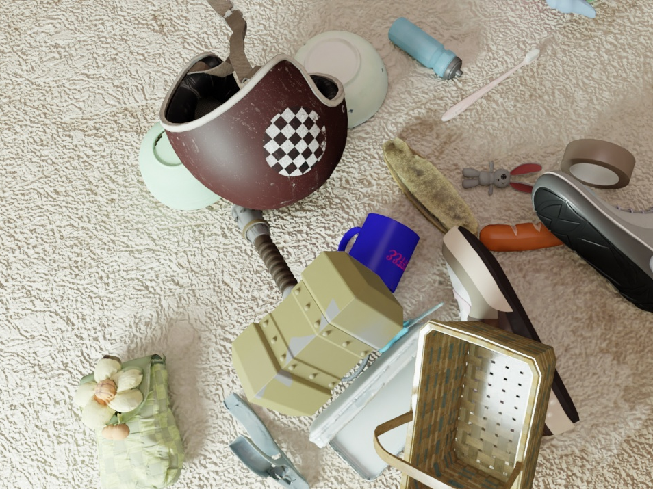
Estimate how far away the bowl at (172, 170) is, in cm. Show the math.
Opposite edges: (149, 129), (210, 205)
Physical span across the view ≈ 14.4 cm
Span in pixels = sqrt((210 - 149)^2 + (205 - 129)^2) = 97 px
Focal length ≈ 630 px
Distance from the camera = focal length * physical span / span in pixels = 630 * 14.4 / 97 = 93.5 cm
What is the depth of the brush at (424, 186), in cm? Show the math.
Opposite edges: (387, 140), (475, 235)
Physical span across the view ≈ 18.5 cm
Span in pixels = sqrt((475 - 387)^2 + (235 - 140)^2) = 129 px
Distance from the camera = focal length * physical span / span in pixels = 630 * 18.5 / 129 = 90.3 cm
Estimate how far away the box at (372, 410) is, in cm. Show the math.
Opposite edges: (309, 439), (424, 324)
Physical span across the view ≈ 21.0 cm
Span in pixels = sqrt((424 - 309)^2 + (439 - 324)^2) = 163 px
Distance from the camera = focal length * physical span / span in pixels = 630 * 21.0 / 163 = 81.2 cm
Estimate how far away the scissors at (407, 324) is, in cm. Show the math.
Opposite edges: (379, 352), (442, 302)
Physical span across the view ≈ 10.5 cm
Span in pixels = sqrt((442 - 379)^2 + (352 - 302)^2) = 80 px
Distance from the camera = focal length * physical span / span in pixels = 630 * 10.5 / 80 = 82.7 cm
